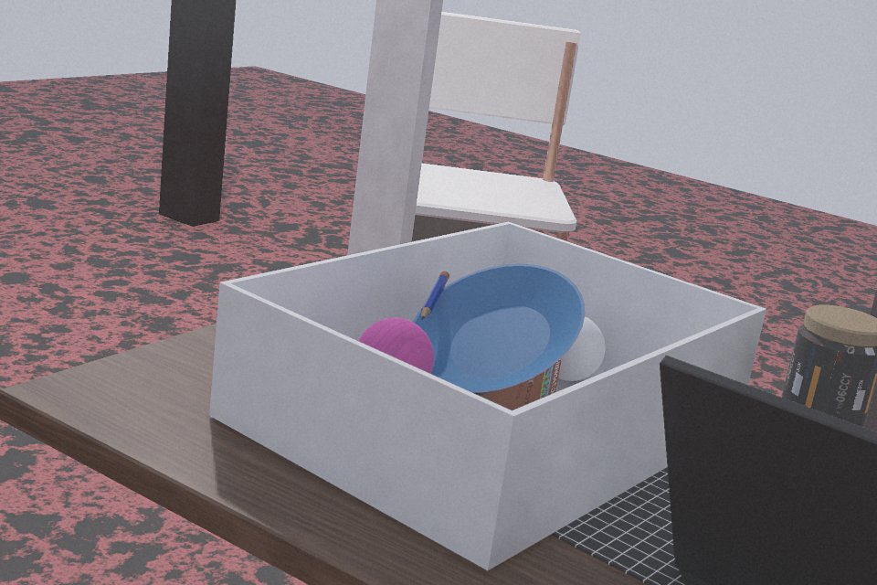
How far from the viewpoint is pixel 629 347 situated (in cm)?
118.5

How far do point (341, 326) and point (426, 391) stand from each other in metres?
0.269

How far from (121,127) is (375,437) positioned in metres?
4.448

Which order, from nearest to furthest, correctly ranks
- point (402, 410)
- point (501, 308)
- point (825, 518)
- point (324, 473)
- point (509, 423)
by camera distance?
point (825, 518)
point (509, 423)
point (402, 410)
point (324, 473)
point (501, 308)

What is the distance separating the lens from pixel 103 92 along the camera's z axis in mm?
5695

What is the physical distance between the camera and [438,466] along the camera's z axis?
840 mm

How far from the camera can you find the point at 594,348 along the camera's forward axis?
1.139m

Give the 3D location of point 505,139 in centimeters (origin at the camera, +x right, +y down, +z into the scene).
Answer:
(33.9, -77.2, 593.8)

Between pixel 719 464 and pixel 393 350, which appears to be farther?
pixel 393 350

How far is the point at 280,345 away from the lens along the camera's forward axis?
92.6 cm

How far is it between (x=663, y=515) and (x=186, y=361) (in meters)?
0.461

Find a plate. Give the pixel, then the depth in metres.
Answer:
[502, 325], 1.079 metres

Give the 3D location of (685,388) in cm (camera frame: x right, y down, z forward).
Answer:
(15.0, 5.8, 71.2)

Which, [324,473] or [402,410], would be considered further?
[324,473]

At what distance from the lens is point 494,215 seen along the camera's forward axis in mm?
2699

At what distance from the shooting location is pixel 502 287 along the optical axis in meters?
1.106

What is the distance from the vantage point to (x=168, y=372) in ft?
3.525

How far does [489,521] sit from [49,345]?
219.9 centimetres
